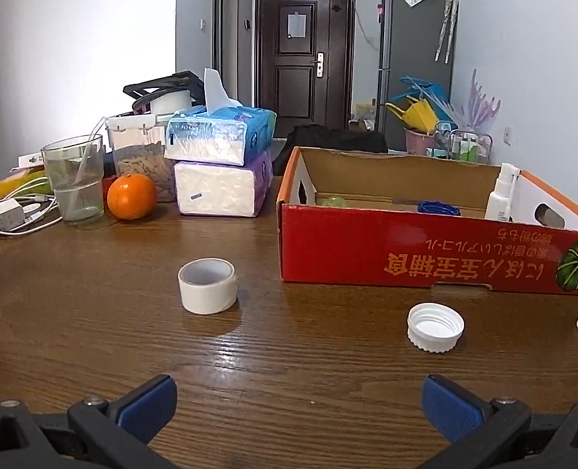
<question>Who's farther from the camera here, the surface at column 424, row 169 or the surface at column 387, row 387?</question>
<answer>The surface at column 424, row 169</answer>
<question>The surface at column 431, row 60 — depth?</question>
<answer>2.64 metres</answer>
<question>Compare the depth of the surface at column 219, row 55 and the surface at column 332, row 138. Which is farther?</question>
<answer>The surface at column 219, row 55</answer>
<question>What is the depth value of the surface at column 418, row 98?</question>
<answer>2.52 metres</answer>
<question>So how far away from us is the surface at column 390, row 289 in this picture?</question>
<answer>0.32 metres</answer>
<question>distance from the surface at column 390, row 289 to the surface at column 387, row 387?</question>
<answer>0.12 metres</answer>
